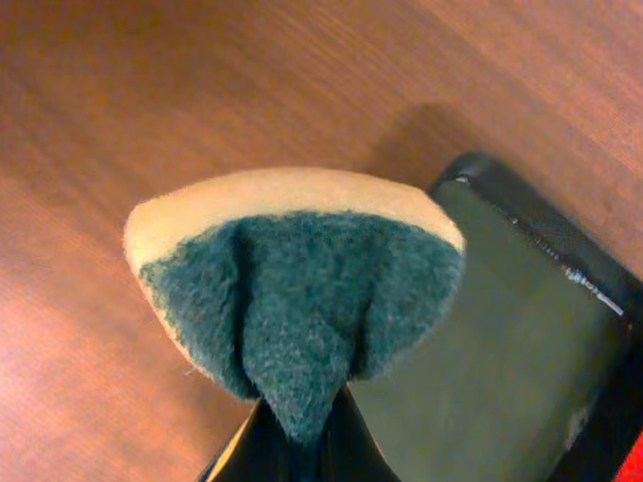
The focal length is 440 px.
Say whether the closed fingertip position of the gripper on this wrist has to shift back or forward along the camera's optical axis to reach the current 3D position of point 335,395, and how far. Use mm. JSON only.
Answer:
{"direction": "back", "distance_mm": 17}

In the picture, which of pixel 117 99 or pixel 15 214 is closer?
pixel 15 214

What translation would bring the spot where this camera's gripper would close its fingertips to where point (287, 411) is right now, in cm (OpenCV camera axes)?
(-0.3, -0.5, -2.1)

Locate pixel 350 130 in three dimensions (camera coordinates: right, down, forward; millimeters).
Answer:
(20, -77, 305)

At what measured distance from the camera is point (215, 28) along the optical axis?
0.992 ft

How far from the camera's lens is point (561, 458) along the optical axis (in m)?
0.284

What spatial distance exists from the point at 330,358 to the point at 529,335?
0.264 meters

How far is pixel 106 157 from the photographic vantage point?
27.7cm

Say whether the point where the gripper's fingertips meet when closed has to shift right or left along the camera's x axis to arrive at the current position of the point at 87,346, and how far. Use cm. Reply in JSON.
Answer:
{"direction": "left", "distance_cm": 13.9}

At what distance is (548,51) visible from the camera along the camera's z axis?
34.0 cm

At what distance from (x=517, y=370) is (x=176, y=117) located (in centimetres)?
28.4

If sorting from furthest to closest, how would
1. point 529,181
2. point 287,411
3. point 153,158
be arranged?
1. point 529,181
2. point 153,158
3. point 287,411

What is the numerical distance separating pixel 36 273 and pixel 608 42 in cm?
45.1

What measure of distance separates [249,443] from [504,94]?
0.333 meters

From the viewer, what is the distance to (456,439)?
279 mm

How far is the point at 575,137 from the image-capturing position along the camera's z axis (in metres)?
0.331

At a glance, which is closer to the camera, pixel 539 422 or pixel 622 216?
pixel 539 422

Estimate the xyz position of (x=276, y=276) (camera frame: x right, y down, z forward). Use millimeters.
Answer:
(-8, 6, 72)

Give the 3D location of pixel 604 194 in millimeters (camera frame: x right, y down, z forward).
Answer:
(211, -35, 327)

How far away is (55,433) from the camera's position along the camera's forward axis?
250mm

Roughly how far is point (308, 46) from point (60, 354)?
26.1 cm

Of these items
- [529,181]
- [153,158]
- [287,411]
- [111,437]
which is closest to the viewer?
[287,411]

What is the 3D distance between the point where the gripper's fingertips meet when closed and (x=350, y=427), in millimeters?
28

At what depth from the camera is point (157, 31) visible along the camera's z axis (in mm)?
296

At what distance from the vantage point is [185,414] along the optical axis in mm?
262

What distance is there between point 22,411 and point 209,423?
0.109 m

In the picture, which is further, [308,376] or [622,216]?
[622,216]
